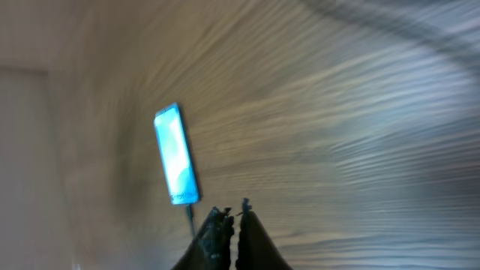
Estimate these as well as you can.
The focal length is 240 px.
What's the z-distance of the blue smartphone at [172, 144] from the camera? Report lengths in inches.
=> 15.8in
